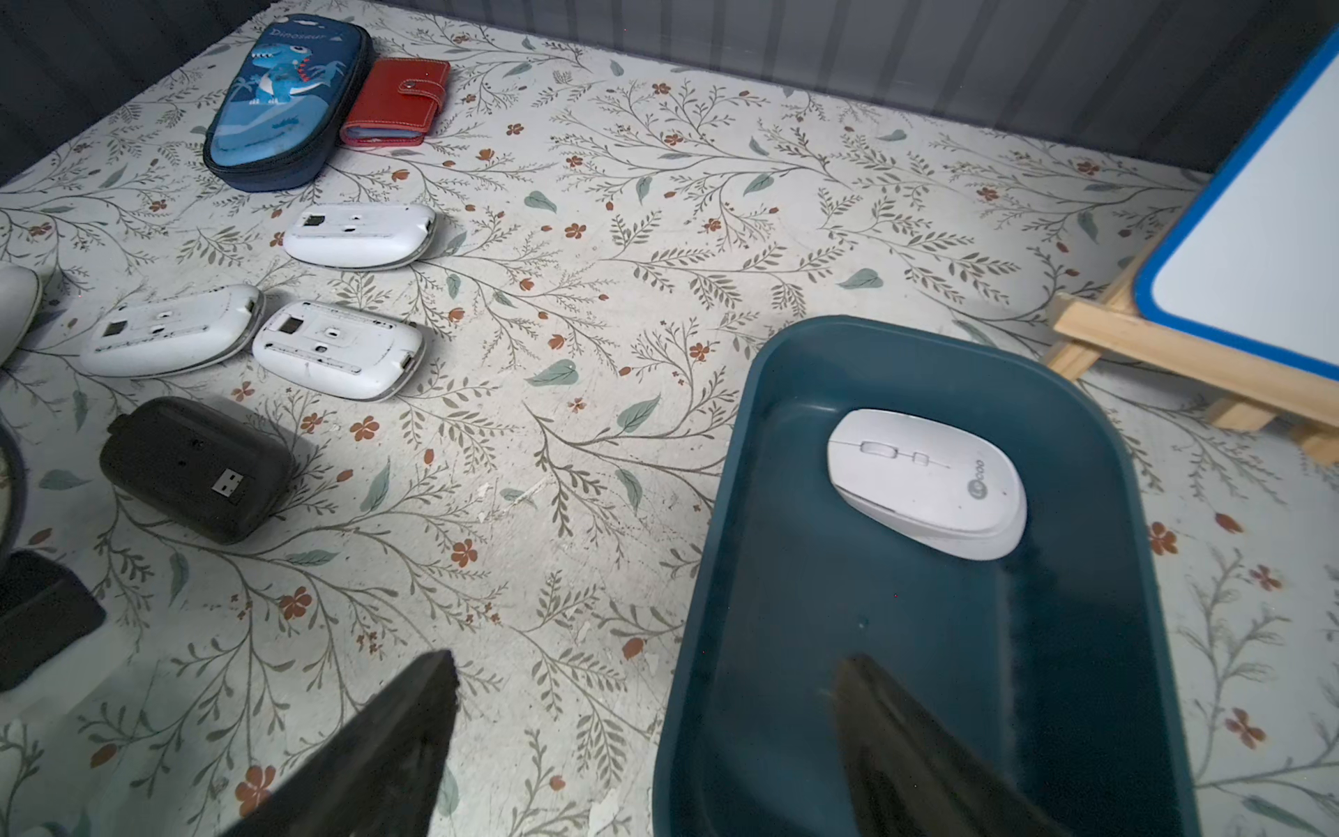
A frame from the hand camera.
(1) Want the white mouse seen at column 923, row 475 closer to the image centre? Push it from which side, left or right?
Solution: right
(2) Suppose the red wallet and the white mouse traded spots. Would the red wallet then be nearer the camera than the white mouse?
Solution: yes
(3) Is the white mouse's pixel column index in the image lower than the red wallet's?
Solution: no
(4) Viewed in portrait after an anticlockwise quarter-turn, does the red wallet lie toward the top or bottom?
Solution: bottom
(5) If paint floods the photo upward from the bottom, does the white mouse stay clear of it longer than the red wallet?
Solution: no
